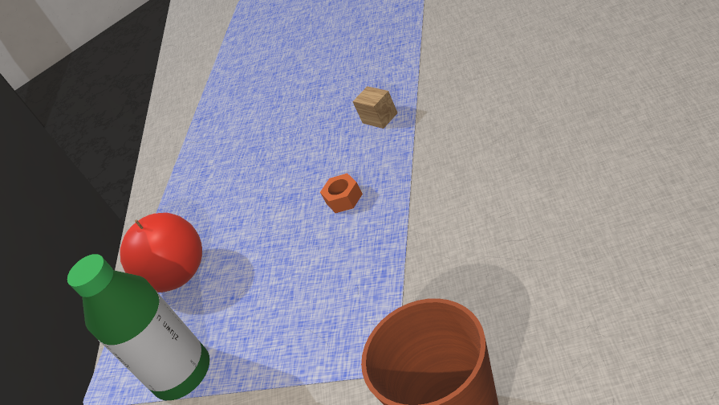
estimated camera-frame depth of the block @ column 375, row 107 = 766 mm
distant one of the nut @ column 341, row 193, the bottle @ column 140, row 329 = The nut
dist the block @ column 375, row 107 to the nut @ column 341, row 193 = 108 mm
